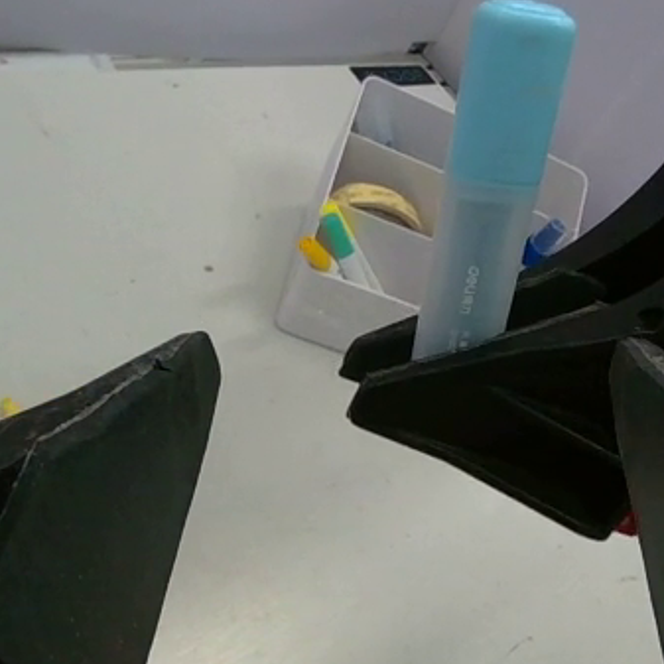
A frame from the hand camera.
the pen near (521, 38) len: 9 cm
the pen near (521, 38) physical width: 2 cm
